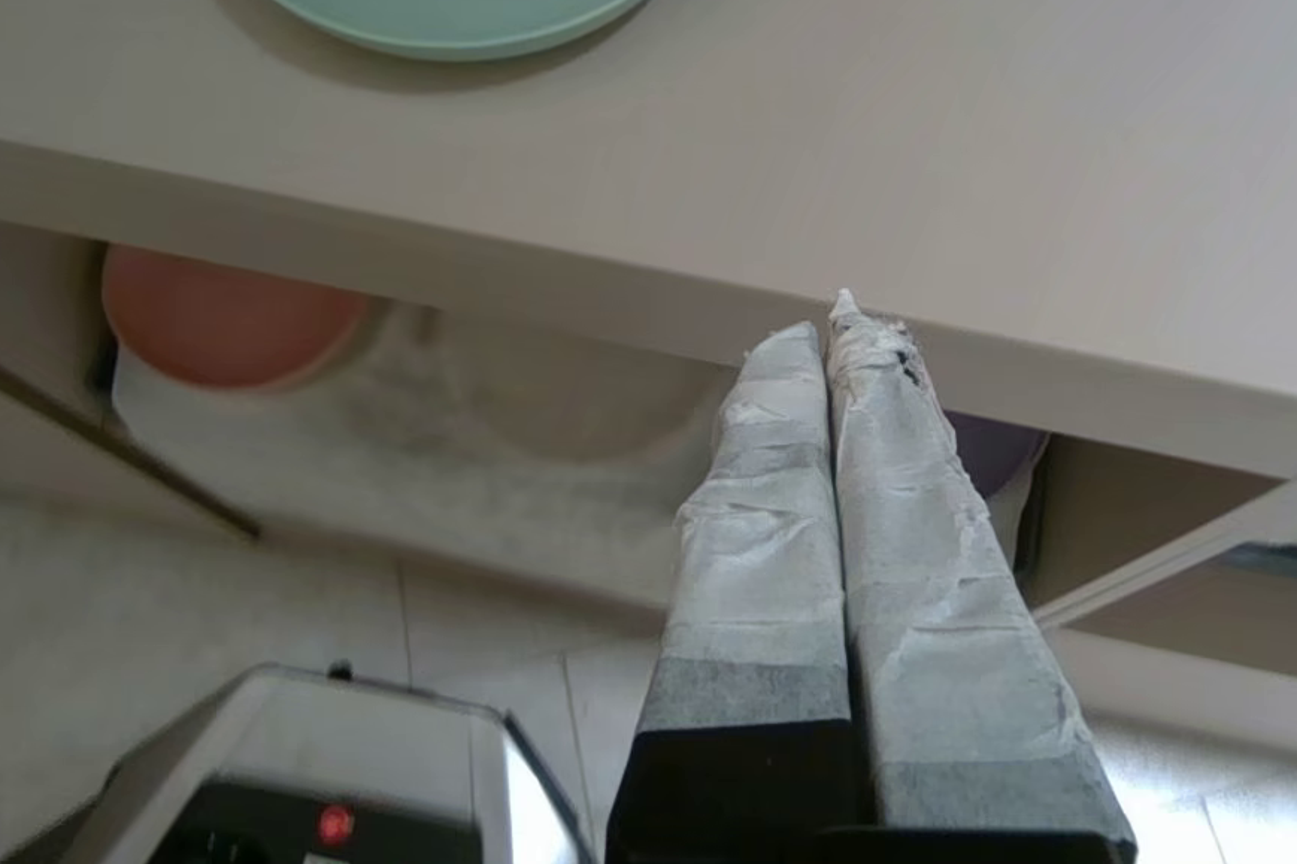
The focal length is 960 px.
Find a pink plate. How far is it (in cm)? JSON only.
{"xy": [221, 312], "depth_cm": 75.2}
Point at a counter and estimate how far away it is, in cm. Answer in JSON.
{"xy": [981, 158], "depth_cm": 35.3}
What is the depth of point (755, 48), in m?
0.36
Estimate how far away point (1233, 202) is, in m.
0.35
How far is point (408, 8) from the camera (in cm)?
35.7
